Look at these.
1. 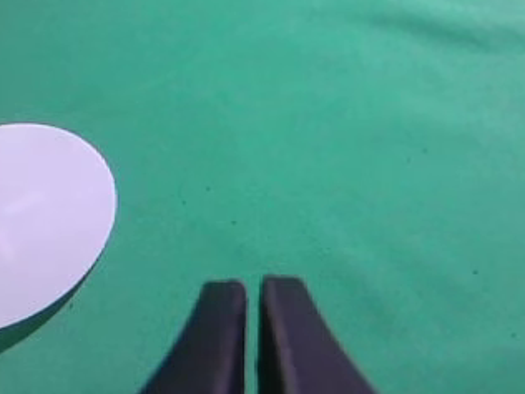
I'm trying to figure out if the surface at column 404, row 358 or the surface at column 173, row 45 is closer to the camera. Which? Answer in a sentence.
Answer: From the camera's viewpoint, the closer of the surface at column 404, row 358 and the surface at column 173, row 45 is the surface at column 404, row 358.
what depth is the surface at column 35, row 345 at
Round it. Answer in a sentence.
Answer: By my estimate, the surface at column 35, row 345 is 35 cm from the camera.
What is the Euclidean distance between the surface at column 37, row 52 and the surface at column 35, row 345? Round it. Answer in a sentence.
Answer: As the crow flies, the surface at column 37, row 52 to the surface at column 35, row 345 is 19 cm.
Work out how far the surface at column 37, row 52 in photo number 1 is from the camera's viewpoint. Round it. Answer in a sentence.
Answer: The camera is separated from the surface at column 37, row 52 in photo number 1 by 47 cm.
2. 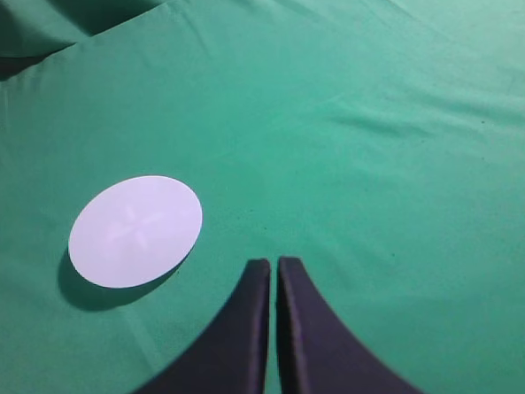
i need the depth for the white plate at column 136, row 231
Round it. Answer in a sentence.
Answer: The white plate at column 136, row 231 sits 39 cm from the camera.
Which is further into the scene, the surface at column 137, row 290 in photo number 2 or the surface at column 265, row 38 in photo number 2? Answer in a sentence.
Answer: Out of the surface at column 137, row 290 in photo number 2 and the surface at column 265, row 38 in photo number 2, the one further from the camera is the surface at column 265, row 38 in photo number 2.
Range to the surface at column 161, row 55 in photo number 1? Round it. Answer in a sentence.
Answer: The distance from the camera to the surface at column 161, row 55 in photo number 1 comes out to 44 cm.
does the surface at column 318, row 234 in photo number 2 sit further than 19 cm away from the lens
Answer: yes
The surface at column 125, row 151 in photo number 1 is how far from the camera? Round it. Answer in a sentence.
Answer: Relative to the camera, the surface at column 125, row 151 in photo number 1 sits at a depth of 41 cm.
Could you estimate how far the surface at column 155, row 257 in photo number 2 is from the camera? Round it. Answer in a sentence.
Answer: Relative to the camera, the surface at column 155, row 257 in photo number 2 sits at a depth of 37 cm.
